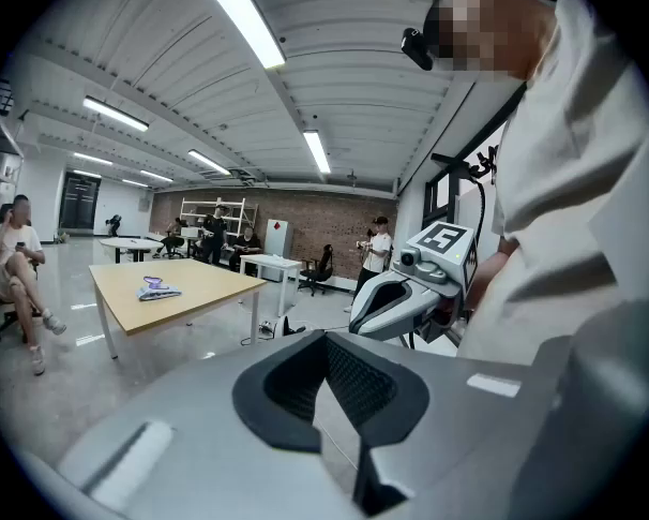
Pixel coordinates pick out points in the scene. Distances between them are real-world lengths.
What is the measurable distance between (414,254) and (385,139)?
2883 millimetres

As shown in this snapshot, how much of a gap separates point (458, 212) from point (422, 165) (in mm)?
1098

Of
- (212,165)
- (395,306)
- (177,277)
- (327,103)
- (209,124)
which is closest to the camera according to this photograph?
(395,306)

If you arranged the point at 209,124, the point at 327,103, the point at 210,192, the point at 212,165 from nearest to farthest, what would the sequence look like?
1. the point at 327,103
2. the point at 209,124
3. the point at 212,165
4. the point at 210,192

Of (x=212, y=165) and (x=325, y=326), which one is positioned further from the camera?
(x=212, y=165)

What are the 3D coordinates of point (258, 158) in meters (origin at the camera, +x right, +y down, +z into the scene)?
(-1.606, -2.477, 3.370)

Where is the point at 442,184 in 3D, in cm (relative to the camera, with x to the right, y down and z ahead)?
(209.9, -131.3, 232.6)

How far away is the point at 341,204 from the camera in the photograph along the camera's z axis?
13.817ft

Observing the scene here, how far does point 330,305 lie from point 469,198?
288.5 centimetres

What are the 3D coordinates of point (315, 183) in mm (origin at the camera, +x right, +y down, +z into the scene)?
(-236, -1982, 3951)

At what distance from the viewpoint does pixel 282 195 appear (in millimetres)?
4555

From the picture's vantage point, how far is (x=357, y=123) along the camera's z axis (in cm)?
190.8

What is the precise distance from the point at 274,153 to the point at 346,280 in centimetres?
352.1

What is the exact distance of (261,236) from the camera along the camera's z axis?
473.7 centimetres

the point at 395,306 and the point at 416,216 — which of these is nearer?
the point at 395,306

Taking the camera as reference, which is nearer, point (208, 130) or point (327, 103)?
point (327, 103)

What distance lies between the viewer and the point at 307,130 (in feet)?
5.93

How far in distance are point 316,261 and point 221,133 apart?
3535 mm

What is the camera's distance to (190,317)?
2.021ft

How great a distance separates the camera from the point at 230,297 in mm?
898

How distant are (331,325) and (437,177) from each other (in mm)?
3139

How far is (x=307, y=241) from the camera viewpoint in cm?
446.0

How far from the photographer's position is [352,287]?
416.0 centimetres
